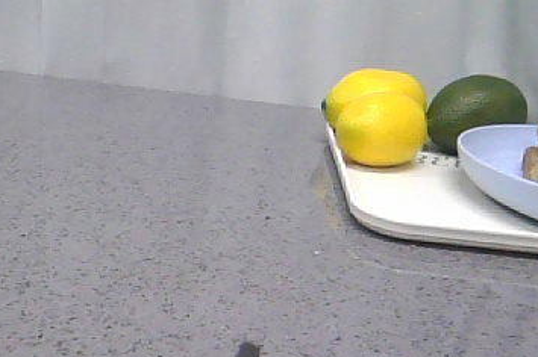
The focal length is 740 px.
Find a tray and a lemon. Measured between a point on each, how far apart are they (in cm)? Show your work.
Tray: at (425, 200), depth ≈ 50.9 cm
Lemon: at (381, 129), depth ≈ 54.1 cm
Difference in the image plane ≈ 6.0 cm
Depth difference = 54.1 - 50.9 = 3.2 cm
Distance = sqrt(difference in the image plane^2 + depth difference^2) = sqrt(6.0^2 + 3.2^2) = 6.8 cm
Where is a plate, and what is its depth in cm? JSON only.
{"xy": [491, 149], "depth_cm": 58.8}
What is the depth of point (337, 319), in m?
0.34
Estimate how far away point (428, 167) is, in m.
0.59
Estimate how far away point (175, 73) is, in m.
0.76
